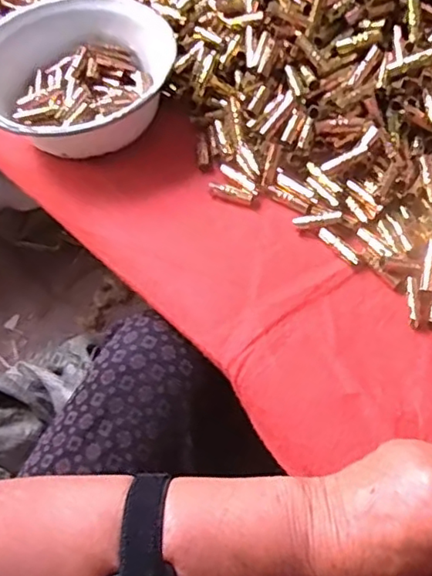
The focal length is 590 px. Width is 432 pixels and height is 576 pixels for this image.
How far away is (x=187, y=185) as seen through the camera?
1.703 ft

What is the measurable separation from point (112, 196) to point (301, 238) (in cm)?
17.1

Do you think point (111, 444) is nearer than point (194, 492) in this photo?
No

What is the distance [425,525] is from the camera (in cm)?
27.3

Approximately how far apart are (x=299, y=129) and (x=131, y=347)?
0.22 m

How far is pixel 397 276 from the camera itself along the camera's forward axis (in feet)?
1.40

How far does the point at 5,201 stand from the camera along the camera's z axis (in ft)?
3.54

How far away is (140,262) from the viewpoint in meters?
0.48

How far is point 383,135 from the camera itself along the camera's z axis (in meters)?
0.48

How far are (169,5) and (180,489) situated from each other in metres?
0.47

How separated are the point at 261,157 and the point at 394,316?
180 mm

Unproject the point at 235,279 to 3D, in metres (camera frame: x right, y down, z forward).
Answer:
(0.017, -0.006, 0.452)

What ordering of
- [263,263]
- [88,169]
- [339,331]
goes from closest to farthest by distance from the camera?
[339,331]
[263,263]
[88,169]

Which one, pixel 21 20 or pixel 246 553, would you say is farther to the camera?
pixel 21 20

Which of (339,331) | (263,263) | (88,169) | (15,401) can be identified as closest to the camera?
(339,331)

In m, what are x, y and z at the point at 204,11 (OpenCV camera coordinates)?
(-0.008, -0.266, 0.578)

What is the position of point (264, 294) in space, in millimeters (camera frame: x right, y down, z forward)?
(38, 5, 441)

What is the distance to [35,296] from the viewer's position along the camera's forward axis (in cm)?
106.3

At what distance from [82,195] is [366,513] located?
1.181 feet

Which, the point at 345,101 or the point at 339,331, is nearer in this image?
the point at 339,331

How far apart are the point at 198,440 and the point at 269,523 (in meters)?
0.14

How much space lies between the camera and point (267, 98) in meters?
0.51

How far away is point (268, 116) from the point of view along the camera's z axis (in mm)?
504
